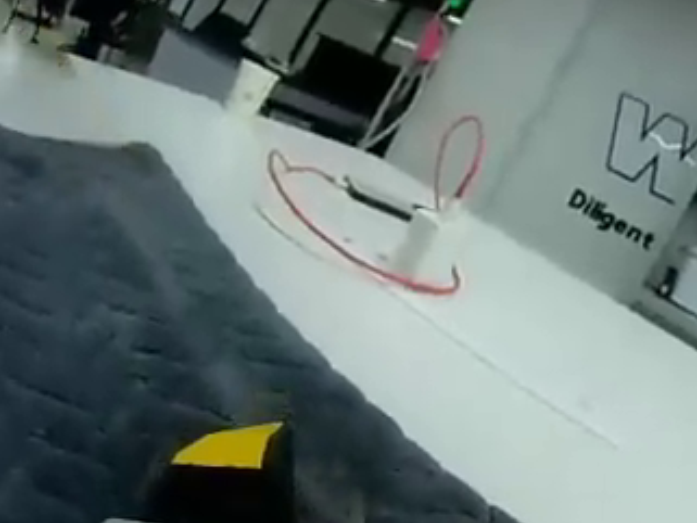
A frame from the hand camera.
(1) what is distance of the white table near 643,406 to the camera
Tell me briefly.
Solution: It's about 0.32 m away.
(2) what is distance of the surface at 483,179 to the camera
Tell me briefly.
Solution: It's about 2.46 m away.
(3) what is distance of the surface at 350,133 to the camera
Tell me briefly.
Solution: It's about 2.73 m away.
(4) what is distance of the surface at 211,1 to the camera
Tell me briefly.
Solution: It's about 5.05 m away.
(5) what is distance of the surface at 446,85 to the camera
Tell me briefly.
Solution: It's about 2.55 m away.
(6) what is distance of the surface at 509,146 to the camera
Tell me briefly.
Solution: It's about 2.37 m away.
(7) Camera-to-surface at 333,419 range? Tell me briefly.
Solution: 0.16 m from the camera.
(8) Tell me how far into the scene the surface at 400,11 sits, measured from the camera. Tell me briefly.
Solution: Approximately 3.50 m.
